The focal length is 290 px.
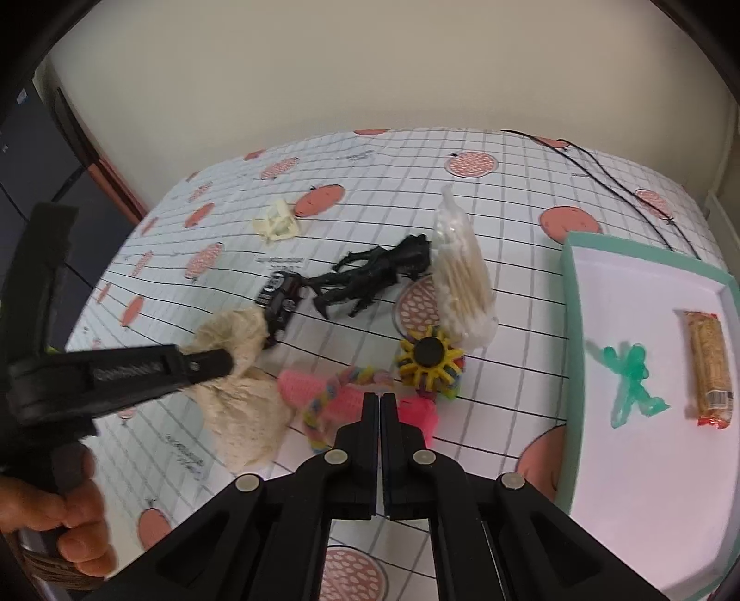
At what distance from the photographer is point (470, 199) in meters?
0.260

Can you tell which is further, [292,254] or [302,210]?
[302,210]

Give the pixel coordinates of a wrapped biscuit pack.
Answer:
(708, 370)

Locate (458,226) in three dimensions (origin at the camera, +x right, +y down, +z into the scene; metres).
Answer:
(0.046, -0.055, 0.146)

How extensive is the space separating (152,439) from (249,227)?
289mm

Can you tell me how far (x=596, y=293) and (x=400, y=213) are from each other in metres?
0.198

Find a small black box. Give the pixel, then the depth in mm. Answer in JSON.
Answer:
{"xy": [279, 300], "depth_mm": 220}

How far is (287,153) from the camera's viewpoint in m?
0.448

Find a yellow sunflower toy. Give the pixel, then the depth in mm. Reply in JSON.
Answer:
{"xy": [428, 358], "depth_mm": 145}

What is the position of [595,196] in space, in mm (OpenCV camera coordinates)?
(248, -146, 225)

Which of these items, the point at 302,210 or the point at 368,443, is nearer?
the point at 368,443

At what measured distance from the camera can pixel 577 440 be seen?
0.378 ft

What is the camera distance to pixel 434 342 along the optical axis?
0.147 m

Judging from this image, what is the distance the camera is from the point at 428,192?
11.05 inches

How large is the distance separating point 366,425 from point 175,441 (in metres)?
0.231

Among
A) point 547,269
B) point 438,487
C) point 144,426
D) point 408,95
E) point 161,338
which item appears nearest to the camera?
point 438,487

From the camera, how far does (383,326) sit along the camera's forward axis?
0.692 feet

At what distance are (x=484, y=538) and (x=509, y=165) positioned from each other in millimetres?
364

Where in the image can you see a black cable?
(615, 190)

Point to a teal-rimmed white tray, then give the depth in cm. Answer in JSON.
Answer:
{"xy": [571, 296], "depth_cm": 16.4}

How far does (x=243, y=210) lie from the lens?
37.3 cm

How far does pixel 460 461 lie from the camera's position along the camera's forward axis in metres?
0.151
